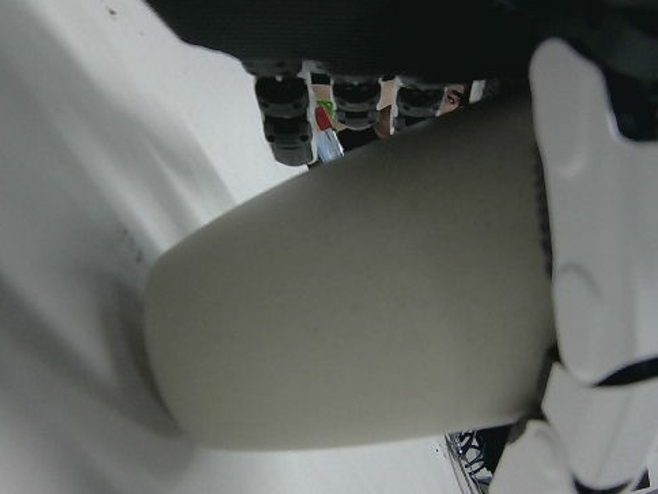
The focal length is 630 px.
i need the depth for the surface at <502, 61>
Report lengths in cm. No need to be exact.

About 9 cm from the camera.

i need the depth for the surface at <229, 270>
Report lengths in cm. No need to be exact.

About 13 cm from the camera.

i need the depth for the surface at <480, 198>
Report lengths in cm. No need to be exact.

About 11 cm from the camera.

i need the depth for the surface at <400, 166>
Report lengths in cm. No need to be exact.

About 11 cm from the camera.

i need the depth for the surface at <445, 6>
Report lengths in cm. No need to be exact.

About 8 cm from the camera.

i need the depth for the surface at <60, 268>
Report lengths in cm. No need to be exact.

About 14 cm from the camera.

